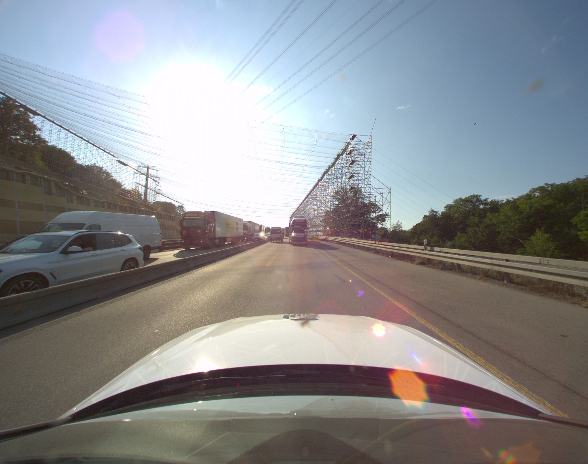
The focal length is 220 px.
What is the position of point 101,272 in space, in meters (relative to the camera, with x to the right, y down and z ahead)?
(-5.64, 1.20, 6.32)

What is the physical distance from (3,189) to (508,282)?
69.7 meters

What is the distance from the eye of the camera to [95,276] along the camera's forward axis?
617cm

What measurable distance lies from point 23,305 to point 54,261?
4.95ft

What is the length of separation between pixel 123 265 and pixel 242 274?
380 cm

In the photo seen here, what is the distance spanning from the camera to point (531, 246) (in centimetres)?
3716

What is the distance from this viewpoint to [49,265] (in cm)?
498

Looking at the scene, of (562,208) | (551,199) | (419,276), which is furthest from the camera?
(551,199)

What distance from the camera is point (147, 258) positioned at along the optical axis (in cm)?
840

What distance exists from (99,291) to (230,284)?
3079mm

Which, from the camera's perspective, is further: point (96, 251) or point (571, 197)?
point (571, 197)

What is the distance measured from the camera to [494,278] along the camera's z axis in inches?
289

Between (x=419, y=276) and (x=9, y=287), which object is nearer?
(x=9, y=287)

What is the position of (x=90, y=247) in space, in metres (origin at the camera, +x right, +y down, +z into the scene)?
(-5.60, 0.45, 5.95)

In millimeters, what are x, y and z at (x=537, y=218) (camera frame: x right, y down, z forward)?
(80493, -3985, 74089)

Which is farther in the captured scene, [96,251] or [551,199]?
[551,199]

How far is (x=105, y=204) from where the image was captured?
212 ft

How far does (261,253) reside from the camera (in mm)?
17724

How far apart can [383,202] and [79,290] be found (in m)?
36.3

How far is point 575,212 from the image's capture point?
67.1 meters

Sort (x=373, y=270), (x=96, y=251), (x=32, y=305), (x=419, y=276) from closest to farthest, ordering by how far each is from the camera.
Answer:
1. (x=32, y=305)
2. (x=96, y=251)
3. (x=419, y=276)
4. (x=373, y=270)

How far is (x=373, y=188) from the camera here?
108 feet

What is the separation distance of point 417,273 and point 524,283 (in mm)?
2883
